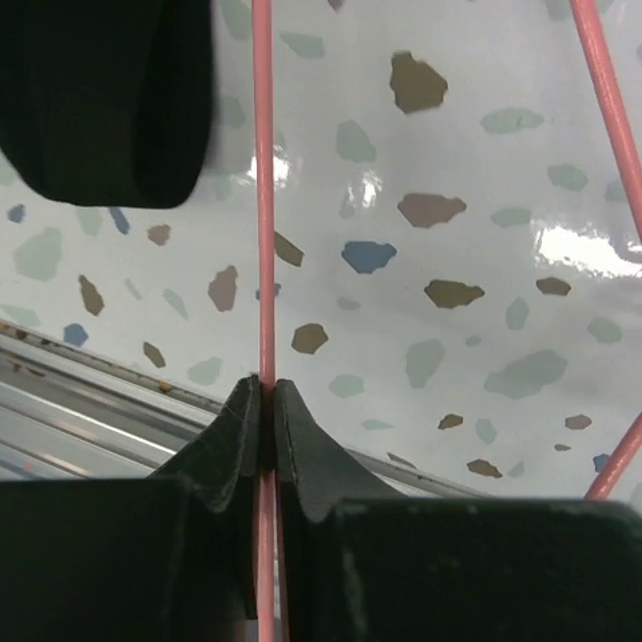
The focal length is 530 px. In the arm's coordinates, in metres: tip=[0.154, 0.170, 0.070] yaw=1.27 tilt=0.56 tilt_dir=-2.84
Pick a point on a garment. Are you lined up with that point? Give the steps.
Garment: at (91, 90)
Where the gripper would land: (324, 313)
Offset right in the picture ≈ -0.071 m
Offset up in the picture ≈ 0.080 m
Picture right, in the arm's axes = (cos(yaw), sin(yaw)) = (cos(1.27), sin(1.27)) = (0.296, 0.955)
Picture up, in the arm's axes = (-sin(yaw), cos(yaw)) = (-0.955, 0.296)
Move = offset right · picture right + offset up · picture up = -0.071 · (0.296, 0.955) + 0.080 · (-0.955, 0.296) = (-0.097, -0.044) m
Goal = tip + move = (0.154, 0.170) + (-0.097, -0.044) = (0.057, 0.126) m
Distance to move = √((-0.097)² + (-0.044)²) = 0.107 m
Lined up (within 0.02 m)? 0.107 ≥ 0.02, so no
